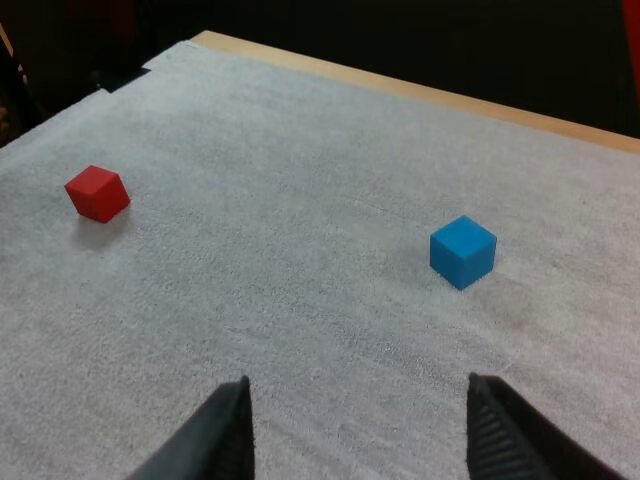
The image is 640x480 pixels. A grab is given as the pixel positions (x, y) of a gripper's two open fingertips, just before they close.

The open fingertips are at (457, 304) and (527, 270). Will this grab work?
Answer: No

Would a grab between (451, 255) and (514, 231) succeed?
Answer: No

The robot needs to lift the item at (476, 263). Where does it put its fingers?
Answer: [[431, 288], [500, 241]]

